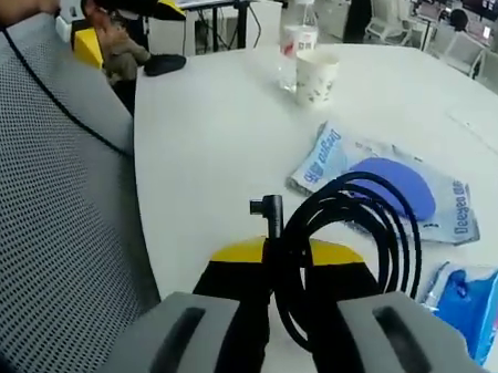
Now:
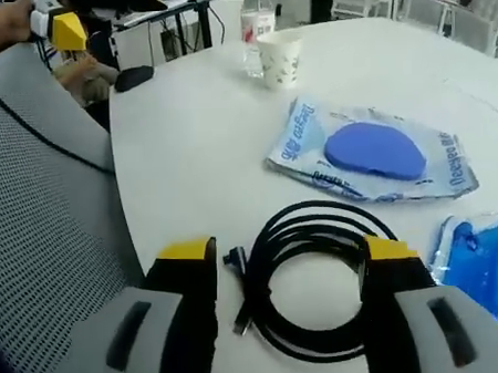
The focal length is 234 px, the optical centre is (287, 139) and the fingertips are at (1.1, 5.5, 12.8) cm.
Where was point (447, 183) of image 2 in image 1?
[451, 230]
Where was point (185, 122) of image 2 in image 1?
[212, 122]
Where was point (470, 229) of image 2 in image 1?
[464, 277]
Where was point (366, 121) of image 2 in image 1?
[388, 157]
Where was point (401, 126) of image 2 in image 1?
[418, 167]
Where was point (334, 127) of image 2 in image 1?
[357, 158]
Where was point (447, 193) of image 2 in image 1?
[450, 239]
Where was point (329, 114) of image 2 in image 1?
[354, 144]
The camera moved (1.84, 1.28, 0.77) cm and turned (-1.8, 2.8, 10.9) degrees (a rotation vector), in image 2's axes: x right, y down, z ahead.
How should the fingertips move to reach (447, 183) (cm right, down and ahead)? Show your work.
Same point in image 1: (451, 230)
Lens distortion: too large to triangulate
Estimated depth ≈ 19.3 cm
Right of the camera ≈ 16.2 cm
Down from the camera ≈ 4.5 cm
From the fingertips = (right, down, depth) − fingertips = (16.2, 4.5, 19.3) − (1.1, 5.5, 12.8) = (15.1, -1.0, 6.5) cm
Between the fingers? no
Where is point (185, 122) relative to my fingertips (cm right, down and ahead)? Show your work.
Same point in image 1: (212, 122)
Lens distortion: too large to triangulate
Estimated depth ≈ 30.6 cm
Right of the camera ≈ -14.3 cm
Down from the camera ≈ -2.4 cm
From the fingertips = (right, down, depth) − fingertips = (-14.3, -2.4, 30.6) − (1.1, 5.5, 12.8) = (-15.4, -7.9, 17.8) cm
Between the fingers? no
